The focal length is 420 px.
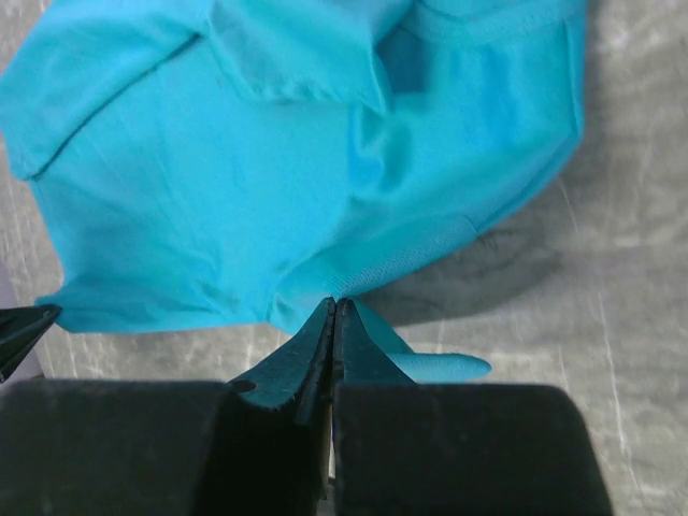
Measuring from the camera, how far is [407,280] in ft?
0.866

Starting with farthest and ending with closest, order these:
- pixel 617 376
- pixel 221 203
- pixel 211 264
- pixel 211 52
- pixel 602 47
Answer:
pixel 211 264
pixel 221 203
pixel 211 52
pixel 617 376
pixel 602 47

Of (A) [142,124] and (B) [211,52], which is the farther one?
(A) [142,124]

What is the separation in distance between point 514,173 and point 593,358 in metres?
0.105

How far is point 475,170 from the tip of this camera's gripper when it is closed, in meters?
0.111

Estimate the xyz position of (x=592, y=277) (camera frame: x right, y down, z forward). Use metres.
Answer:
(0.119, 0.011, 0.207)

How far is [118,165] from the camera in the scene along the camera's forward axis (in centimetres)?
39.2

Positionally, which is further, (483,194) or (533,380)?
(533,380)

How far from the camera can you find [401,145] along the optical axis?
0.234 m

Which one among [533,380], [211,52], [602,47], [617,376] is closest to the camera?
[602,47]

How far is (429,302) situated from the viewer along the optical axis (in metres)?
0.260

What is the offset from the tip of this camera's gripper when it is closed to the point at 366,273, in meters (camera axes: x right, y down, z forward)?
(0.012, -0.009, 0.066)

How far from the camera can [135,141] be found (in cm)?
37.0

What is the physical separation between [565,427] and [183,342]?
44.2cm

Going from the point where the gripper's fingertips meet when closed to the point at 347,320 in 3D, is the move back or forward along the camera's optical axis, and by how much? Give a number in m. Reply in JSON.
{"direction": "back", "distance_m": 0.030}

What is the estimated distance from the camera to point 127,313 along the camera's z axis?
413 millimetres

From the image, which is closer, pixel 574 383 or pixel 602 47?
pixel 602 47

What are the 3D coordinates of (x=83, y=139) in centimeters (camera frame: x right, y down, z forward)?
(-26.7, -11.6, 41.5)

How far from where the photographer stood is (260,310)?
333 mm

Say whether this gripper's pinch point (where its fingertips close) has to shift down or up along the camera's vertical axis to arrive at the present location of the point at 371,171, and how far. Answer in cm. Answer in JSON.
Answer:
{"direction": "up", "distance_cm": 6.7}

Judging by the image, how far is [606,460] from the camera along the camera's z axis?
0.228 metres

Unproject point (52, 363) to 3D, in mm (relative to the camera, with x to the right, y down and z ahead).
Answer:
(-463, 167, 645)

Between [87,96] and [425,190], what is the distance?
1.118 ft

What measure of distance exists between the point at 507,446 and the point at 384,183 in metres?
0.217

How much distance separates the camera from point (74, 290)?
1.521 ft

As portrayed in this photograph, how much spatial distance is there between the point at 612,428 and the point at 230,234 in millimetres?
280
